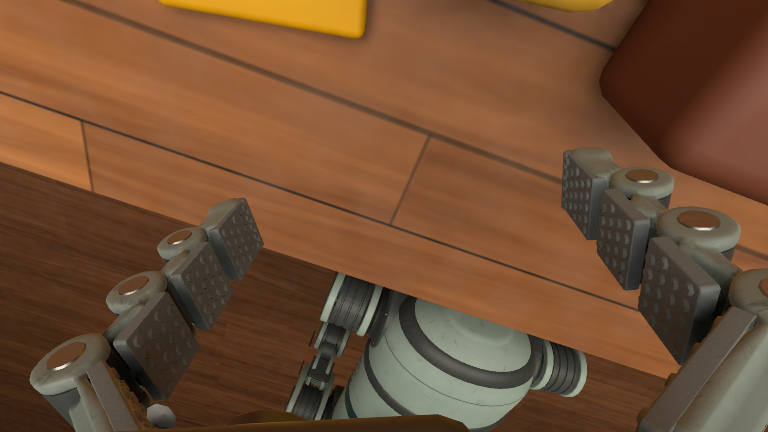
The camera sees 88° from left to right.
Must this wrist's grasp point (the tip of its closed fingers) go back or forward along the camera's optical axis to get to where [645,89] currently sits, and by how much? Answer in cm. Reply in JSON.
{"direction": "forward", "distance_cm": 3.7}

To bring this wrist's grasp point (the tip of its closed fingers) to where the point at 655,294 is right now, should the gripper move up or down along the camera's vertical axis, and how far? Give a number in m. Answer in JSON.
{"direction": "down", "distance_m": 0.023}

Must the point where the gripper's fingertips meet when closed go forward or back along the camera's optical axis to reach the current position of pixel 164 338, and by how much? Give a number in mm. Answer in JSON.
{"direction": "back", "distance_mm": 46}

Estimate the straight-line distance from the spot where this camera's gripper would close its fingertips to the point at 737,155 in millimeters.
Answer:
132

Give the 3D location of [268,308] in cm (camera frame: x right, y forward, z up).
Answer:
(-46.9, 160.8, -37.6)

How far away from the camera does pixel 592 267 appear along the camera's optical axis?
0.335 m

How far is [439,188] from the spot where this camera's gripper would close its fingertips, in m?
0.163

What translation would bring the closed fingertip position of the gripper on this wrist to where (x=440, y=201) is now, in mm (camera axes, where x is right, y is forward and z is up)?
(39, 165, 6)

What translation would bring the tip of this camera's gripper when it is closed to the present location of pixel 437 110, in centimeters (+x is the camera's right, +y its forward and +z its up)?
(3.1, 12.1, 6.7)

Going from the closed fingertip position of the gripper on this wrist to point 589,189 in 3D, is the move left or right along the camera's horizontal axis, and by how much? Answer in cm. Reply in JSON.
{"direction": "right", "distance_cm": 5.5}

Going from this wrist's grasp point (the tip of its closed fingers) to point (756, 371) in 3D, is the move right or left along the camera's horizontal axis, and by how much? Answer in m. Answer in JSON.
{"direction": "right", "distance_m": 0.053}

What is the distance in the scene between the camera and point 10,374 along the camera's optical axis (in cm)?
225.4

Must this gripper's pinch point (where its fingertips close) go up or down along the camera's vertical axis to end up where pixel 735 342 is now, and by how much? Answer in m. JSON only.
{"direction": "down", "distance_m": 0.026}

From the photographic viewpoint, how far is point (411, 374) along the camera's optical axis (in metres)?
0.566

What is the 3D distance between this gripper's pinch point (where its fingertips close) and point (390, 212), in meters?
0.178

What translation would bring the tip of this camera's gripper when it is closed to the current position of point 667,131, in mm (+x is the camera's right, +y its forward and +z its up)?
(112, 15, 30)

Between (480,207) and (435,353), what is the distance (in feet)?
1.005

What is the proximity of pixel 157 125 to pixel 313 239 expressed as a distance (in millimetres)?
152

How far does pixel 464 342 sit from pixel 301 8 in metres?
0.469

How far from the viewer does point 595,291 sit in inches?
13.80
